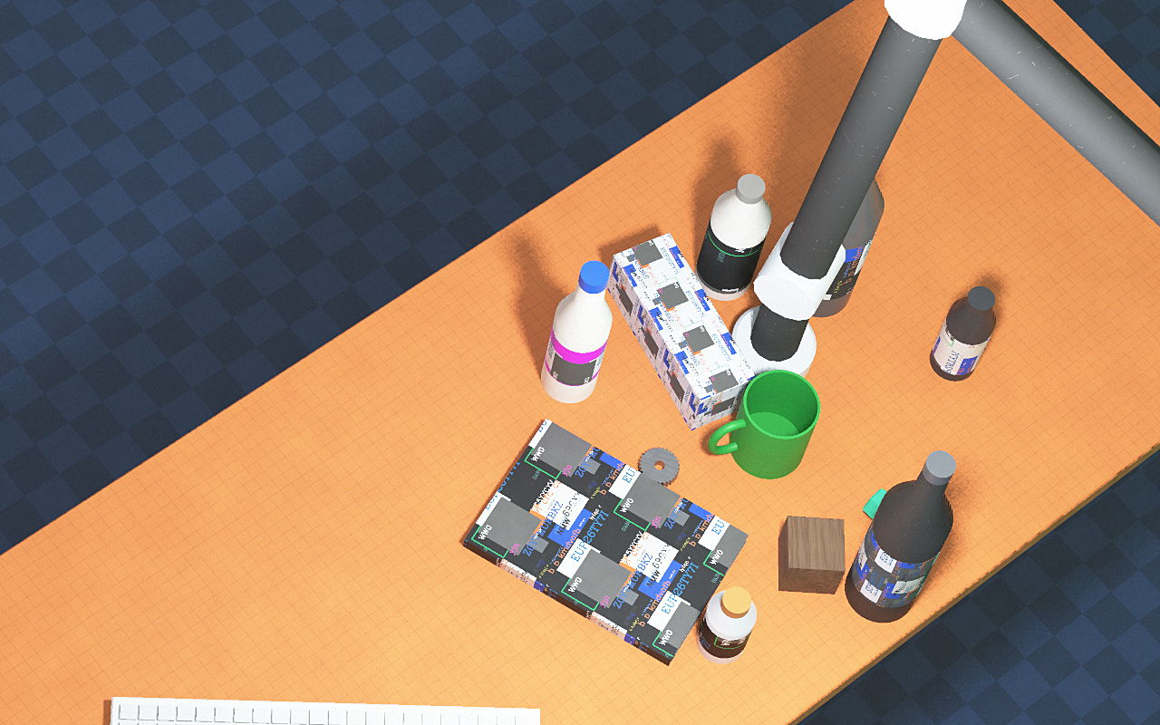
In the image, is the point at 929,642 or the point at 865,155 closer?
the point at 865,155

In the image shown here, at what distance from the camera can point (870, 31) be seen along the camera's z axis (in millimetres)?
3811

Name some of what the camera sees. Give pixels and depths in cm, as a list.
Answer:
- bottle (578,337): 340.6 cm
- book (606,541): 343.9 cm

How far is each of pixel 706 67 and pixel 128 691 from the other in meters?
1.568

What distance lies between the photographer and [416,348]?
3.540 m

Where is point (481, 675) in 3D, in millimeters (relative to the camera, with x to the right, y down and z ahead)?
(-101, 322, 3368)

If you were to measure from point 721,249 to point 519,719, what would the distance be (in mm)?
565

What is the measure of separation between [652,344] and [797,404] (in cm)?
17.1

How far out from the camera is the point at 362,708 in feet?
10.894

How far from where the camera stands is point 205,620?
3361mm

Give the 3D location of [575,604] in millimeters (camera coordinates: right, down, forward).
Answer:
(-4, 251, 3402)

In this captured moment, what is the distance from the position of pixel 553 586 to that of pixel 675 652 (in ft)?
0.473

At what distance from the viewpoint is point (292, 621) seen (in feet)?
11.062

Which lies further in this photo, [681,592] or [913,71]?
[681,592]

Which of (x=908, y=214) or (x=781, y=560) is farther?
(x=908, y=214)

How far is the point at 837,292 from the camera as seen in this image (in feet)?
11.722

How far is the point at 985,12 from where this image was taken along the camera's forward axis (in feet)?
9.591

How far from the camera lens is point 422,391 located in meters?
3.516
